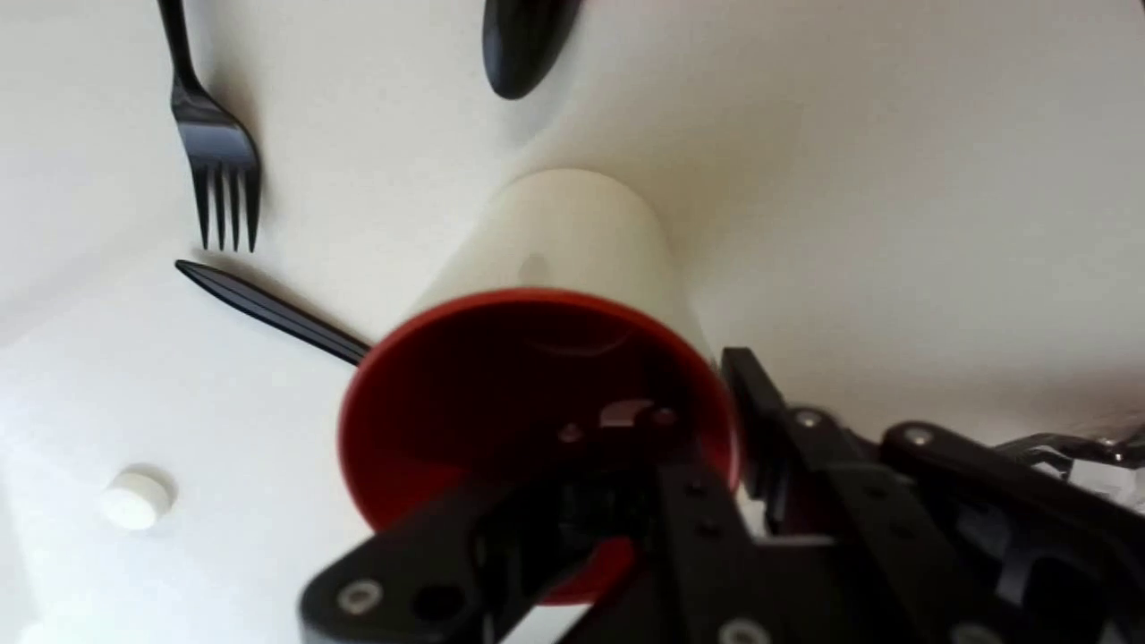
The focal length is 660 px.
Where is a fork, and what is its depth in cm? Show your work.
Location: (220, 148)
Opposite edges: (178, 132), (236, 118)
Size in pixels = √((236 - 178)² + (132 - 118)²) = 60 px
Physical size ≈ 2.0 cm
Depth = focal length · physical size / size in pixels = 660 · 2.0 / 60 = 22.0 cm
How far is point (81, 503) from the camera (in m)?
0.317
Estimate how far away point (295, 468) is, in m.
0.297
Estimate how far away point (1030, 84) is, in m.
0.198
